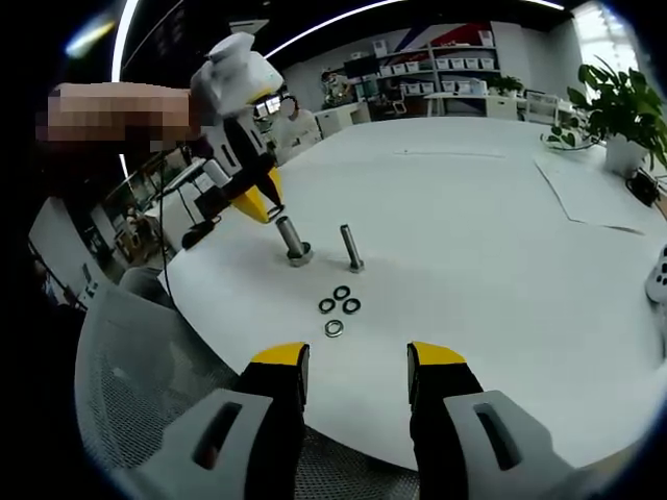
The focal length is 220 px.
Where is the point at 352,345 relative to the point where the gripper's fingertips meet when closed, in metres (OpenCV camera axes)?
(-0.007, 0.032, 0.057)

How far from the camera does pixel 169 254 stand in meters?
2.18

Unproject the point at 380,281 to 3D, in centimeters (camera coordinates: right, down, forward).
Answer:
(3.5, 3.6, 23.3)

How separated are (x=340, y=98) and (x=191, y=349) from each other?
4986mm

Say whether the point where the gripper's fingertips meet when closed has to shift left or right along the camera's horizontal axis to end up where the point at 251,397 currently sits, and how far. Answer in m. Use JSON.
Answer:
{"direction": "left", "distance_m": 0.045}

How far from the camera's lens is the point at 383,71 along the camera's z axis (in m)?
3.96

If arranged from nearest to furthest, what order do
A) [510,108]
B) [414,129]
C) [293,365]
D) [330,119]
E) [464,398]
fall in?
[464,398], [293,365], [414,129], [510,108], [330,119]

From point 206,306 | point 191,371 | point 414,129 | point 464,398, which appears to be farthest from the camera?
point 414,129

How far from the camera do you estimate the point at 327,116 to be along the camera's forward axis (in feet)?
10.38

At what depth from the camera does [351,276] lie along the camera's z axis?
0.25m

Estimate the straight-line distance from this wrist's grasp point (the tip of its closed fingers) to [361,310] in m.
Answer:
0.09

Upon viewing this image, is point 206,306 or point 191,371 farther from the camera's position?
point 206,306

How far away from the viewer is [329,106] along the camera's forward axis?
414.1 centimetres

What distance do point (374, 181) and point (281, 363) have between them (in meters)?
0.40

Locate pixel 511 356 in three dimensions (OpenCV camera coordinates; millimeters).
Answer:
(134, 89, 127)

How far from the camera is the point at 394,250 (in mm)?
264

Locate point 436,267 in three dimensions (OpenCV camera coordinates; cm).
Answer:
(9.6, 2.1, 22.6)

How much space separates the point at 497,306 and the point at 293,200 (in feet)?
1.42

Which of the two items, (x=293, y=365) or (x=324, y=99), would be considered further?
(x=324, y=99)

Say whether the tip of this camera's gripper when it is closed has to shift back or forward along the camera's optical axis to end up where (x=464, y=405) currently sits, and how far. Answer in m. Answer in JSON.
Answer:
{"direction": "back", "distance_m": 0.077}

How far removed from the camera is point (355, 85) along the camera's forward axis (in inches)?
130.53

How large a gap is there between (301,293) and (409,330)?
132 mm

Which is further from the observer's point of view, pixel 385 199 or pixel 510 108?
pixel 510 108

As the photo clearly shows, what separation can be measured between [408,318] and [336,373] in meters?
0.08

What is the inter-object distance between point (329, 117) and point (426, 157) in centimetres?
336.5

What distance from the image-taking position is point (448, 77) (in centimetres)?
331.4

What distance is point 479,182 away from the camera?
1.085 feet
